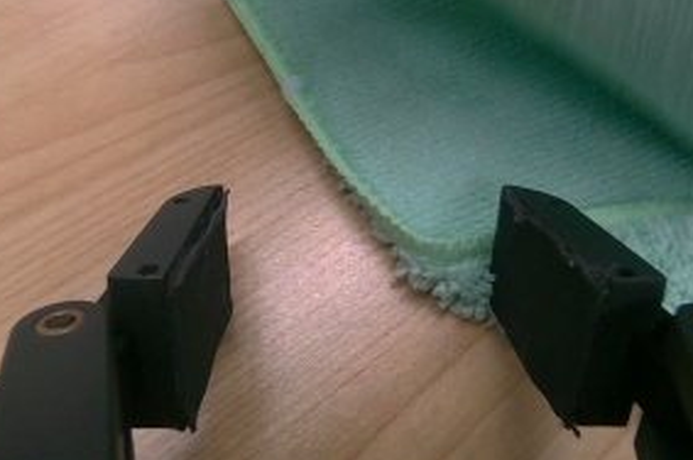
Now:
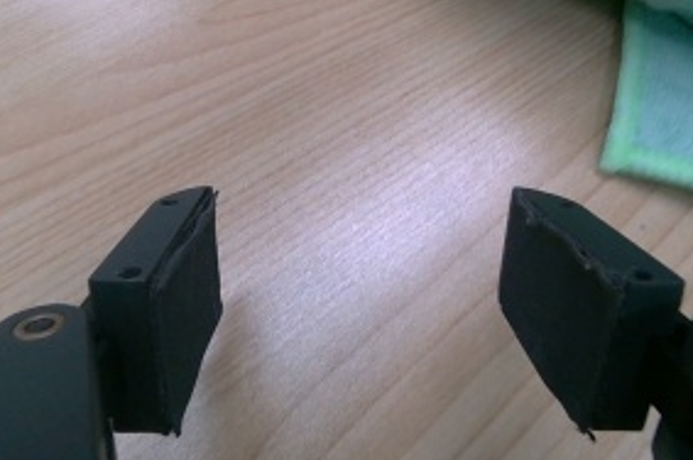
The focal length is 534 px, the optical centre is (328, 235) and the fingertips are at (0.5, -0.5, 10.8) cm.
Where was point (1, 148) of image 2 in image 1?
out of view
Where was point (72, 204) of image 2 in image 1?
[80, 219]
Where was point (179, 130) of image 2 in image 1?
[203, 131]
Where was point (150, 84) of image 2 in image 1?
[169, 76]
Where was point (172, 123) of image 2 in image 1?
[195, 123]
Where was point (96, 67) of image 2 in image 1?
[107, 56]
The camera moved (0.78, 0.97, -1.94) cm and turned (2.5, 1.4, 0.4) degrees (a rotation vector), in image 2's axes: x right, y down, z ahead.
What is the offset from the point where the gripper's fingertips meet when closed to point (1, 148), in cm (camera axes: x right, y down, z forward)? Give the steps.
In image 1: out of view, so can't triangulate
Depth ≈ 14.1 cm
Right of the camera = (x - centre x) × depth / focal length = (1 - 328) × 14.1 / 534 = -8.6 cm
Down from the camera = (y - centre y) × depth / focal length = (148 - 235) × 14.1 / 534 = -2.3 cm
Offset = (right, down, depth) - fingertips = (-8.6, -2.3, 14.1) - (0.5, -0.5, 10.8) = (-9.1, -1.8, 3.3) cm
Is that point where the fingertips would close? no
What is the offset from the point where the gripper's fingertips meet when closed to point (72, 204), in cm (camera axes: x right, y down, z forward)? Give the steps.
In image 1: (80, 219)
Lens distortion: small
With the camera's turn undone = (80, 219) rotated by (-2.5, -1.4, -0.4) degrees = (64, 244)
Shift in y = 244 - 204 = 40 px
Pixels from centre = 244 - 235 = 9 px
Depth = (focal length × move down - pixels from centre × move ahead) / shift = (534 × 0.97 - 9 × (-1.94)) / 40 = (517.98 - (-17.46)) / 40 = 535.44 / 40 = 13.4 cm
Right of the camera = (x - centre x) × depth / focal length = (72 - 328) × 13.4 / 534 = -6.4 cm
Down from the camera = (y - centre y) × depth / focal length = (204 - 235) × 13.4 / 534 = -0.8 cm
Offset = (right, down, depth) - fingertips = (-6.4, -0.8, 13.4) - (0.5, -0.5, 10.8) = (-6.9, -0.3, 2.6) cm
Is that point where the fingertips would close? no
